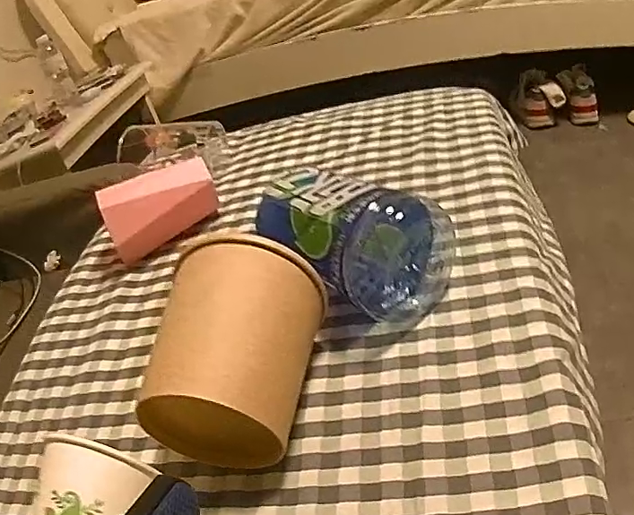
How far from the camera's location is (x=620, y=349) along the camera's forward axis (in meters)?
0.823

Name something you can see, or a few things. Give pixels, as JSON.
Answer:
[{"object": "blue water bottle", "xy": [369, 247]}]

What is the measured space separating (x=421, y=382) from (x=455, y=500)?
0.069m

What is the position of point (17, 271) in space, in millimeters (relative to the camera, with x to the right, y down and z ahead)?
(-613, 10, 1005)

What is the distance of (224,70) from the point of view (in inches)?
58.97

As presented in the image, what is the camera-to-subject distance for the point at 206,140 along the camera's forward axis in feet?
1.666

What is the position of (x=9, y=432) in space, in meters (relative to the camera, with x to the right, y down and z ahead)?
(-0.230, 0.115, 0.344)

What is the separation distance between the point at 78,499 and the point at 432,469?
154 millimetres

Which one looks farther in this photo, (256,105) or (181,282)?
(256,105)

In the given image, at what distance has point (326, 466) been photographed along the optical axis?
0.249 meters

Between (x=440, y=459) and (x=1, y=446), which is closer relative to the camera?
(x=440, y=459)

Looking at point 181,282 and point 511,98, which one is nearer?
point 181,282

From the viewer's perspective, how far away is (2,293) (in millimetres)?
977

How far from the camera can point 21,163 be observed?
1125 mm

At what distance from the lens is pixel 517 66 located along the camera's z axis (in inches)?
58.99

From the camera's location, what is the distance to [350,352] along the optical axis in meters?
0.301

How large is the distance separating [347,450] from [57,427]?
20.9cm

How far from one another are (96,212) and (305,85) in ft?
2.567
